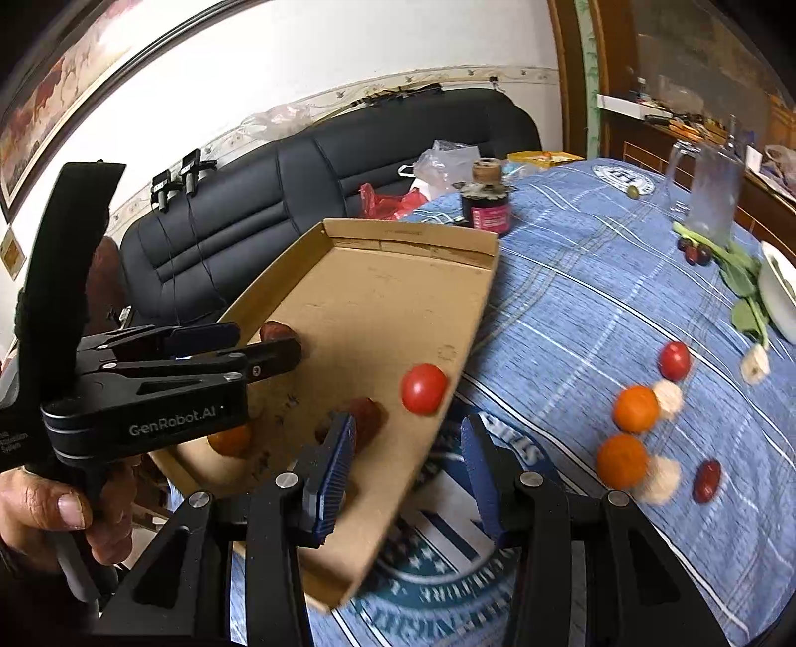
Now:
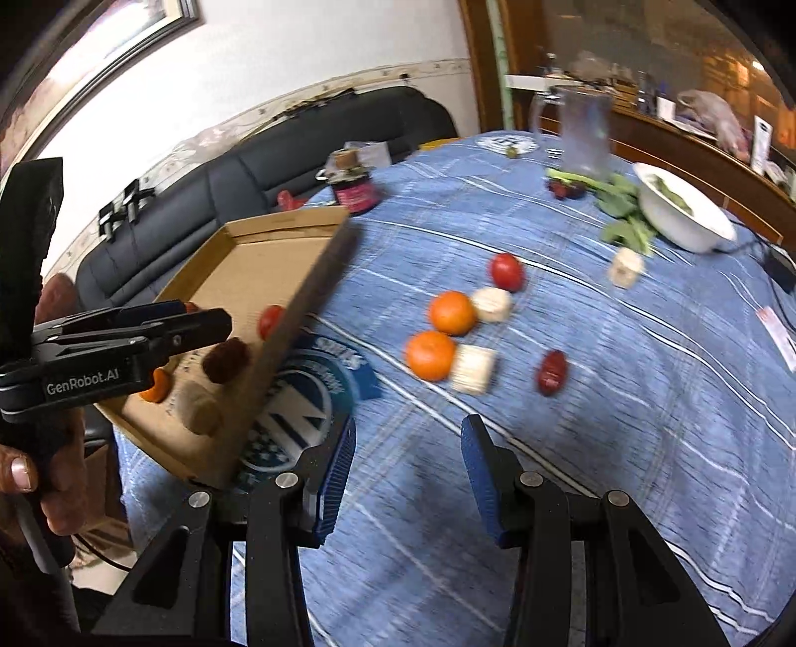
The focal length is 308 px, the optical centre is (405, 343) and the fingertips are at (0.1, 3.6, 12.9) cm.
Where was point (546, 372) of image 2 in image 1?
[708, 484]
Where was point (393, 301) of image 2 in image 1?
[564, 376]
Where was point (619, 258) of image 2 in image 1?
[754, 355]
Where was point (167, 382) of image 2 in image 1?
[249, 432]
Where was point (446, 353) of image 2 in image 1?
[640, 463]
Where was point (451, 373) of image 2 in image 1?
[642, 485]
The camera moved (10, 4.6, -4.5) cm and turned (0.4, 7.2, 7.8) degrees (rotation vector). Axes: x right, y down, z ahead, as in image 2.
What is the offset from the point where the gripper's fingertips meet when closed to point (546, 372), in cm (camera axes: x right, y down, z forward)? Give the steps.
Match in image 1: (708, 484)
Lens distortion: too large to triangulate
Estimated depth ≈ 17.0 cm
Right of the camera ≈ 8.4 cm
Down from the camera ≈ 1.8 cm
From the fingertips = (right, down, depth) - fingertips = (8.4, 1.8, 17.0) - (0.1, 3.6, 12.9) = (8.3, -1.8, 4.1) cm
Between the fingers? no
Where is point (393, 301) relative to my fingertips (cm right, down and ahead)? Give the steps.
Match in image 1: (564, 376)
Lens distortion: too large to triangulate
Estimated depth ≈ 25.4 cm
Right of the camera = (x - centre x) · depth / focal length = (393 - 405) · 25.4 / 308 = -1.0 cm
Down from the camera = (y - centre y) · depth / focal length = (301 - 343) · 25.4 / 308 = -3.5 cm
From the fingertips = (right, down, depth) - fingertips = (-1.0, -3.5, 25.4) - (0.1, 3.6, 12.9) = (-1.1, -7.1, 12.5) cm
Between the fingers? no
